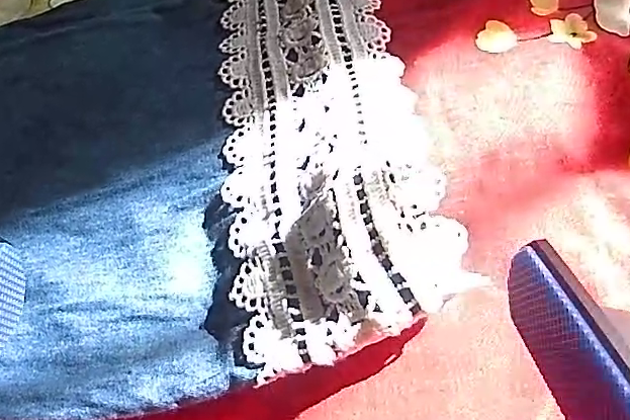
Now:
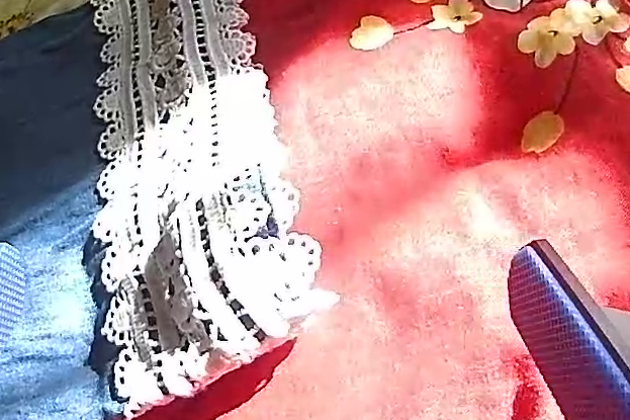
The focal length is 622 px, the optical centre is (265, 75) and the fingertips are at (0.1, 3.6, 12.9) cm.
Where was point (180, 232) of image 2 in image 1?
[337, 204]
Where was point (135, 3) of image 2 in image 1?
out of view
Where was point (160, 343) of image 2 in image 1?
[301, 312]
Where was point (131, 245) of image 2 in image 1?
[266, 213]
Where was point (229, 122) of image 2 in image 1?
[371, 104]
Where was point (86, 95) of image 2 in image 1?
[207, 60]
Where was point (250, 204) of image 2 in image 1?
[416, 184]
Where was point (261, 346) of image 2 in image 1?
[412, 320]
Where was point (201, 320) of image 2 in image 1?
[357, 291]
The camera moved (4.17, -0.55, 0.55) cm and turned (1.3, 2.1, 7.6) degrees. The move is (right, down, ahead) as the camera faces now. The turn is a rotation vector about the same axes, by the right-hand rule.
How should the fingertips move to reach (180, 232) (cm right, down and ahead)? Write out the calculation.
Same point in image 1: (337, 204)
Lens distortion: small
Corrected for the turn = (337, 204) rotated by (-1.3, -2.1, -7.6) degrees = (332, 209)
Shift in x = 332 - 180 = 152 px
Pixels from centre = 332 - 265 = 67 px
Depth = (focal length × move right - pixels from centre × move ahead) / shift = (622 × 4.17 - 67 × 0.55) / 152 = (2593.74 - 36.85) / 152 = 2556.89 / 152 = 16.8 cm
Right of the camera ≈ -2.4 cm
Down from the camera ≈ 4.4 cm
From the fingertips = (right, down, depth) - fingertips = (-2.4, 4.4, 16.8) - (0.1, 3.6, 12.9) = (-2.5, 0.8, 3.9) cm
Between the fingers? no
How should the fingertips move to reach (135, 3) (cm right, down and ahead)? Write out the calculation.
Same point in image 1: out of view, so can't triangulate
Depth by eye ≈ 28.3 cm
Right of the camera ≈ -6.1 cm
Down from the camera ≈ -3.3 cm
From the fingertips = (right, down, depth) - fingertips = (-6.1, -3.3, 28.3) - (0.1, 3.6, 12.9) = (-6.2, -6.9, 15.4) cm
Between the fingers? no
